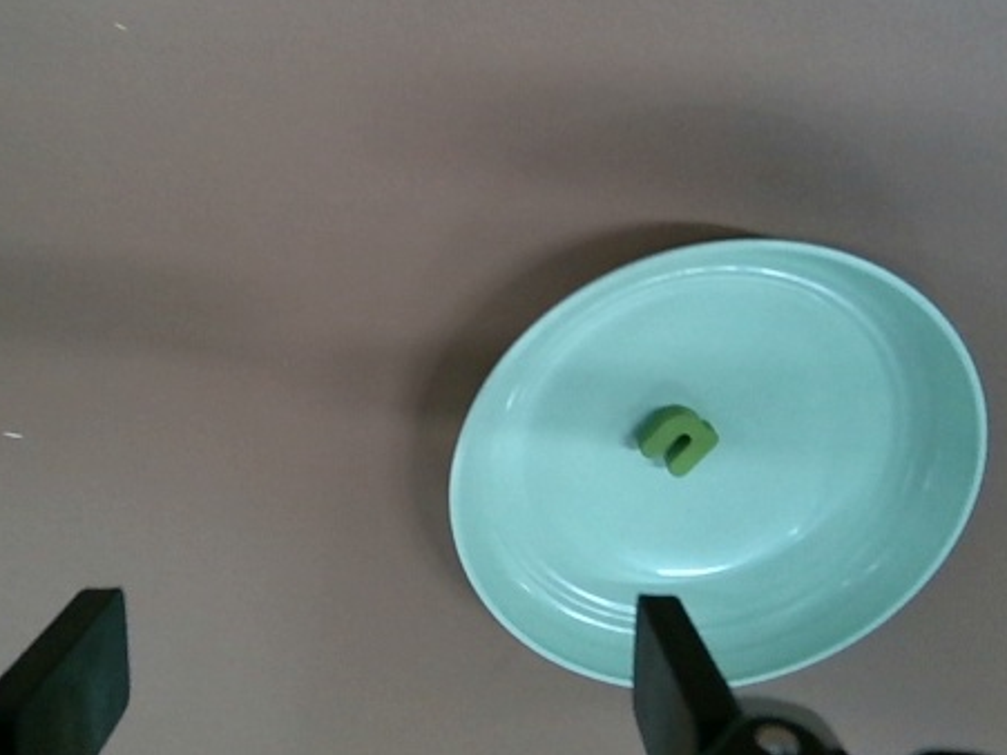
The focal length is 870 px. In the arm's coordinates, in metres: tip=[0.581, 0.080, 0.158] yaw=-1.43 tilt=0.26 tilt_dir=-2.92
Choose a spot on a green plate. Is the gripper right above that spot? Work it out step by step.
Green plate: at (842, 530)
Spot straight below the gripper: (400, 301)
Error right in the picture ≈ 0.177 m
Error up in the picture ≈ -0.101 m
Picture right, in the arm's axes = (cos(yaw), sin(yaw)) = (cos(-1.43), sin(-1.43)) = (0.140, -0.990)
Picture up, in the arm's axes = (-sin(yaw), cos(yaw)) = (0.990, 0.140)
Move = error right · picture right + error up · picture up = 0.177 · (0.140, -0.990) + (-0.101) · (0.990, 0.140) = (-0.075, -0.189) m
Target = tip + move = (0.581, 0.080) + (-0.075, -0.189) = (0.506, -0.109) m
Length of the move = √((-0.075)² + (-0.189)²) = 0.203 m
Lined up (within 0.02 m)? 0.203 ≥ 0.02, so no
